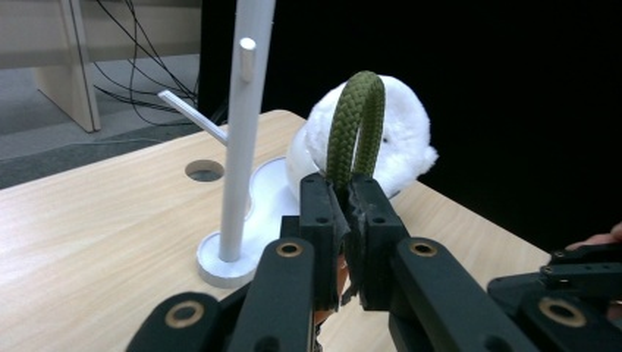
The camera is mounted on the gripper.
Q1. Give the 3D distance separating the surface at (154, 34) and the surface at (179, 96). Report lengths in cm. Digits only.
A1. 45

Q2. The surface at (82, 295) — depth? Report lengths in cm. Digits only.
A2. 25

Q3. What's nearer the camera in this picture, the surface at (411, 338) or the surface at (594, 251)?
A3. surface at (411, 338)

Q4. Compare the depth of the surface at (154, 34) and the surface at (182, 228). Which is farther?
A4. surface at (154, 34)

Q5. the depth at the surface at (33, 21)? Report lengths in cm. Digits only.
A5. 117

